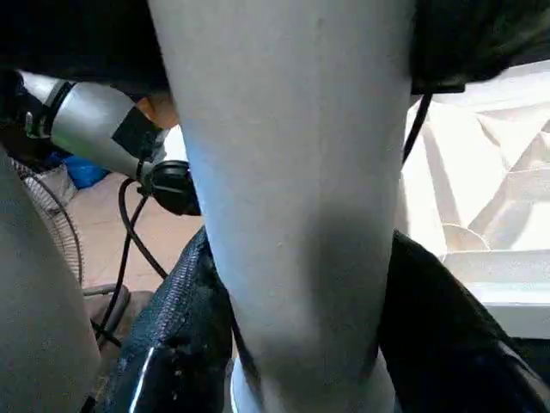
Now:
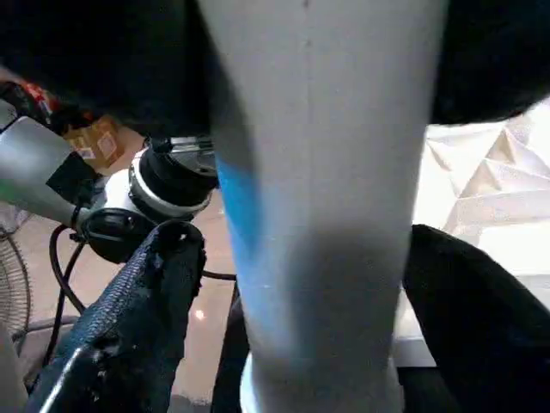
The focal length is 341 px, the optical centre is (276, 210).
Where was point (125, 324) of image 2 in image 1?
on the gripper
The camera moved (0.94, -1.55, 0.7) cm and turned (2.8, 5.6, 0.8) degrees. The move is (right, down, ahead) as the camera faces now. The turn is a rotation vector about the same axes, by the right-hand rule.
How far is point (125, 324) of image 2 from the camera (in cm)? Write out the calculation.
Match in image 1: it moves with the camera, so can't triangulate
Estimated depth: about 6.0 cm
